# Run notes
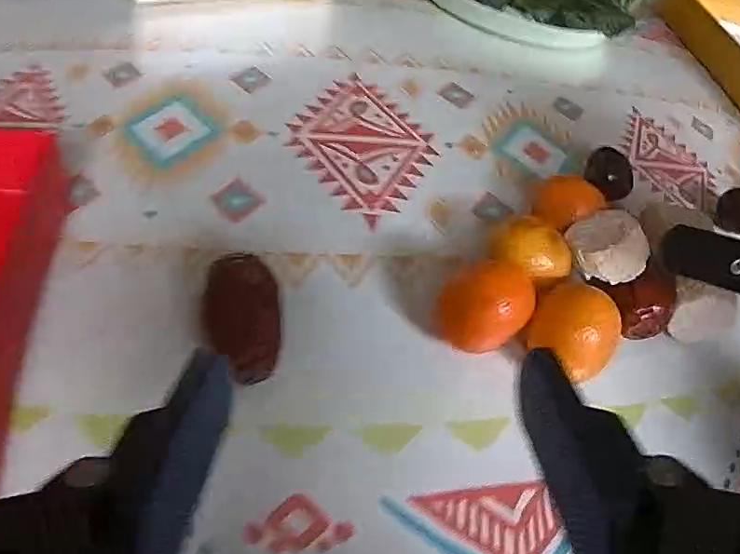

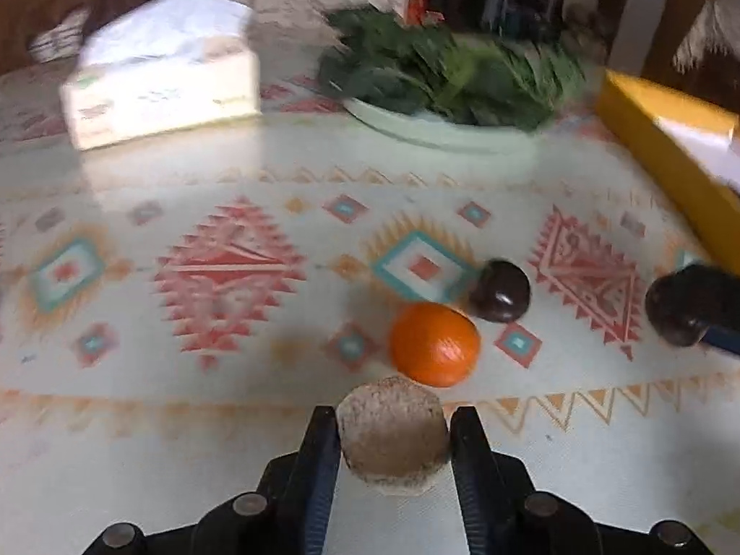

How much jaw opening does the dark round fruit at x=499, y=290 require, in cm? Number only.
2.5
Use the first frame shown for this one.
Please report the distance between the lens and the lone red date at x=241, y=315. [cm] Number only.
17.5
